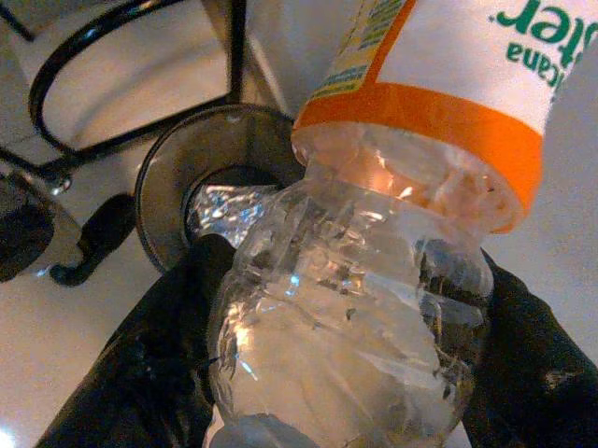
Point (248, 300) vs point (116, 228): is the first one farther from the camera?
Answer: No.
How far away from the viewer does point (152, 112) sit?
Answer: In this image, the depth of point (152, 112) is roughly 0.631 metres.
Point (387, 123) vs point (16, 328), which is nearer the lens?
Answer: Measured from the camera, the closer of point (387, 123) and point (16, 328) is point (387, 123).
